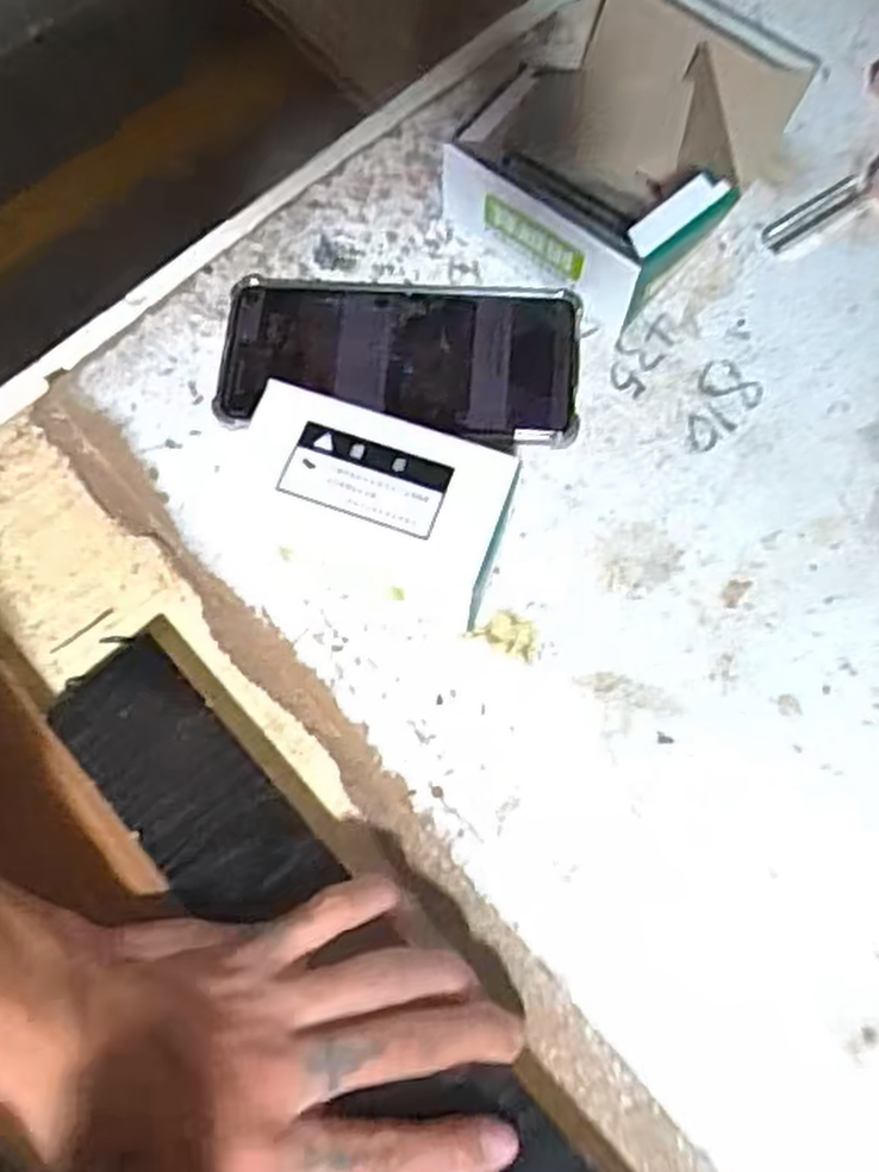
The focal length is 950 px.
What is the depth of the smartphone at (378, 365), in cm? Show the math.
Edges: (220, 356), (578, 372)
Real size across the view ~ 16.6 cm
Size in pixels = sqrt((578 - 220)**2 + (372 - 356)**2) = 358 px
Depth = focal length * real size / size in pixels = 950 * 16.6 / 358 = 44.1 cm
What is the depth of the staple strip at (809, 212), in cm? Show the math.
Edges: (762, 247), (868, 184)
Real size across the view ~ 6.0 cm
Size in pixels = sqrt((868 - 762)**2 + (247 - 184)**2) = 123 px
Depth = focal length * real size / size in pixels = 950 * 6.0 / 123 = 46.3 cm
